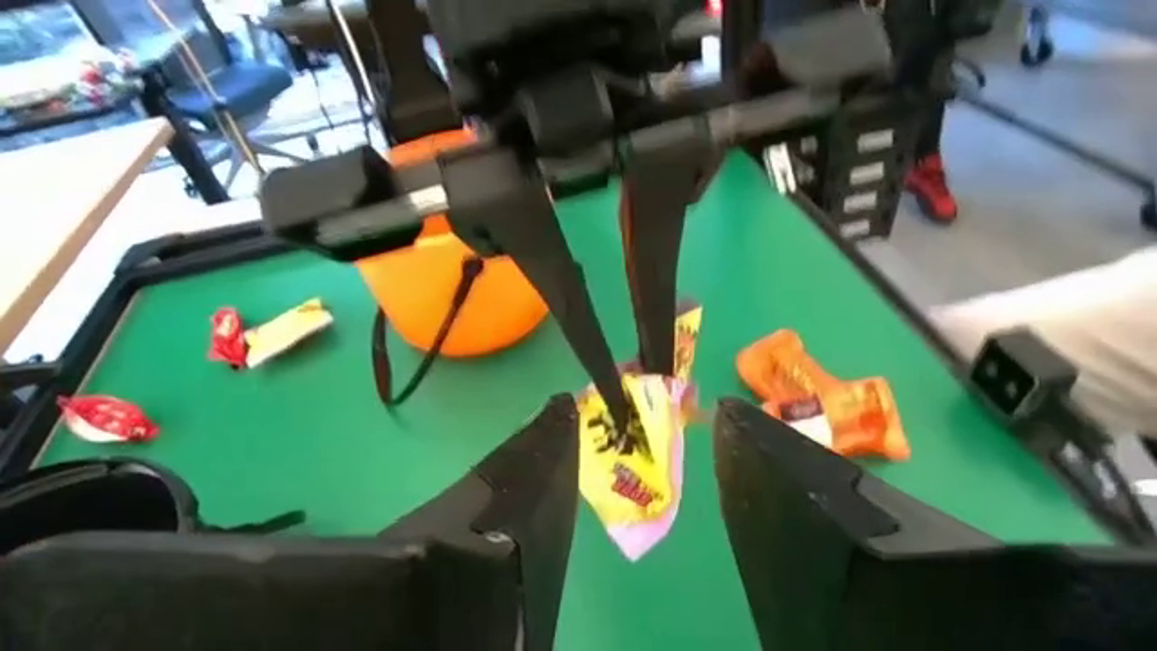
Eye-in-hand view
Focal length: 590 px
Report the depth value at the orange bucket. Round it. Depth: 16 inches.
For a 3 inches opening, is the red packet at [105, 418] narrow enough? yes
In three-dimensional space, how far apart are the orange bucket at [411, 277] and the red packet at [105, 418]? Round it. It's about 12 inches.
